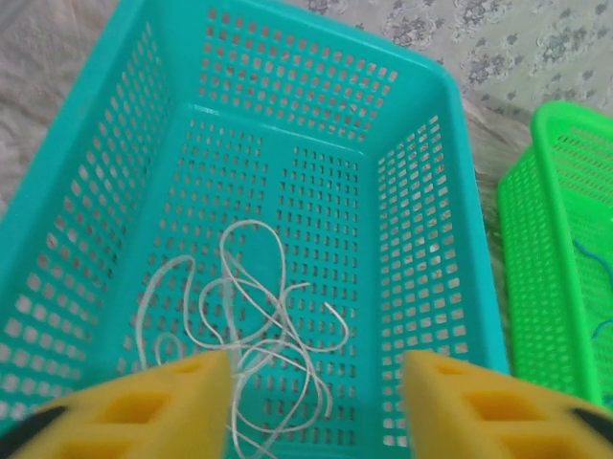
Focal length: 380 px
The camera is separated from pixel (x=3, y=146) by 283 mm.
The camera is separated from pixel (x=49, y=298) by 191 mm.
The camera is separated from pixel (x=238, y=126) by 355 mm.
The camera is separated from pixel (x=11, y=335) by 162 mm.
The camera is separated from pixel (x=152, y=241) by 281 mm.
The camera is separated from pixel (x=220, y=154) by 335 mm.
